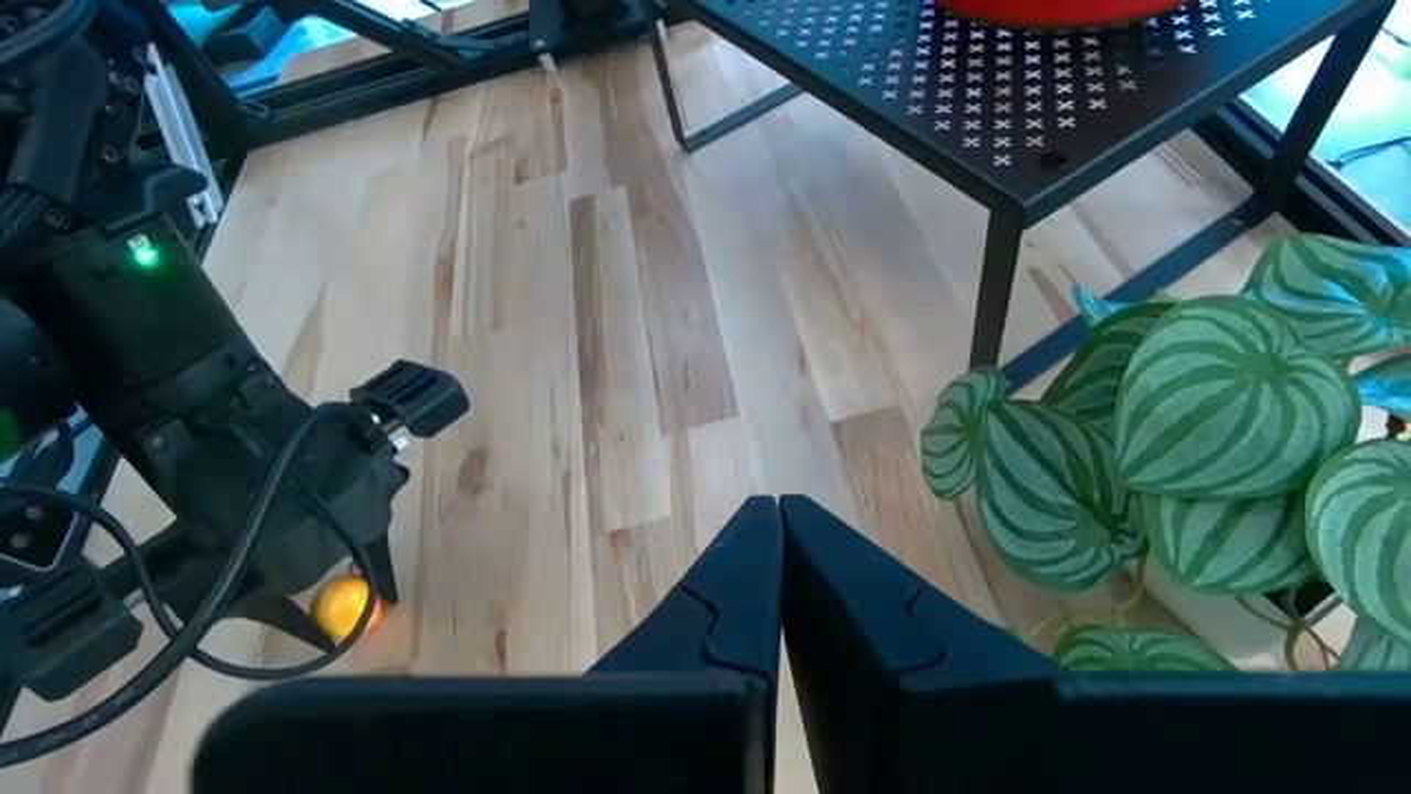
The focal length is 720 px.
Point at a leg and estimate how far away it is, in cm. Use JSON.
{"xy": [1006, 221], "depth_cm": 26.1}
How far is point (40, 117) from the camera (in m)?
0.205
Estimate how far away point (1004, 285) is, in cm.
28.7
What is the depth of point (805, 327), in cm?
41.8
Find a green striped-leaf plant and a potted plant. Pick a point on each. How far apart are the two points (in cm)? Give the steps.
Green striped-leaf plant: at (1237, 404), depth ≈ 19.7 cm
Potted plant: at (1182, 462), depth ≈ 20.4 cm
Difference across the image ≈ 2.0 cm
Depth difference = 20.4 − 19.7 = 0.7 cm
Distance = √(difference across the image² + depth difference²) = √(2.0² + 0.7²) = 2.1 cm
